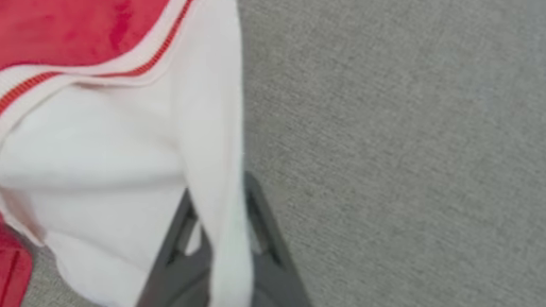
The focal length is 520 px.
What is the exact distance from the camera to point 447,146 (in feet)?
0.798

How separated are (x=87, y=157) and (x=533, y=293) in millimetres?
204

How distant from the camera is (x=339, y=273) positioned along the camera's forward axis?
222 millimetres

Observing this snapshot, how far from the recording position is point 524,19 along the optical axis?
10.51 inches

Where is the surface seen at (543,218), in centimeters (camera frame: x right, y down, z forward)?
(12.1, 2.9, 24.7)

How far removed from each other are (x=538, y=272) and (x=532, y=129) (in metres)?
0.066

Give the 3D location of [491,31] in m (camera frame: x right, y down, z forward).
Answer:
(0.104, -0.059, 0.261)

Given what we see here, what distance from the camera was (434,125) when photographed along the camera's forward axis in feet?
0.801

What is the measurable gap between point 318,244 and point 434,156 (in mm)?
67

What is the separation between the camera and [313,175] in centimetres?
22.7

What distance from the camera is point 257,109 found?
226 mm

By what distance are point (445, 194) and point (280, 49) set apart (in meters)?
0.097

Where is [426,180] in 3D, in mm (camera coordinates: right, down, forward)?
(67, 12, 238)

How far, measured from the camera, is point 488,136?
249mm

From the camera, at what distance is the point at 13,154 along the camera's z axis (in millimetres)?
130

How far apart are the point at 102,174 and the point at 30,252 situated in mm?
91

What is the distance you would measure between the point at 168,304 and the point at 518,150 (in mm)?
220

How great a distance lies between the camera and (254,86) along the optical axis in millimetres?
227
